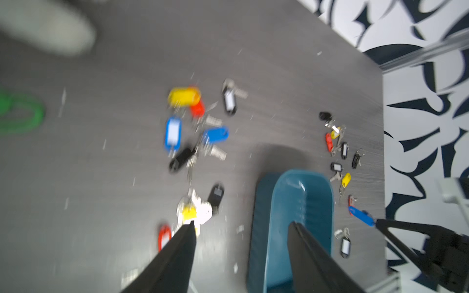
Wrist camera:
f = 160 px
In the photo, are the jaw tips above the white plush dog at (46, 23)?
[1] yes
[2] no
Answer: 2
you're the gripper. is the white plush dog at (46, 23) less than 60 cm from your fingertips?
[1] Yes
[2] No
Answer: 1
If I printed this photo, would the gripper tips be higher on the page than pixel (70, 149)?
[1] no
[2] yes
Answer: 1
